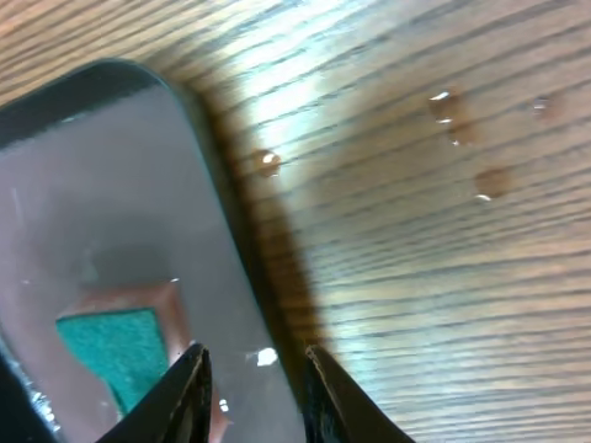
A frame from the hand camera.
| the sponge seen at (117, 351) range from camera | 6.9 inches |
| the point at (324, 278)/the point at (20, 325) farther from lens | the point at (20, 325) |
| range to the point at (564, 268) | 6.7 inches |
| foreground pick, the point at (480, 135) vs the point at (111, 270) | the point at (480, 135) |
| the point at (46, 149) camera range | 6.9 inches |
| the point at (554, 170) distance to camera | 6.2 inches |
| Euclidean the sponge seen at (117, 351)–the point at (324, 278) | 3.9 inches |
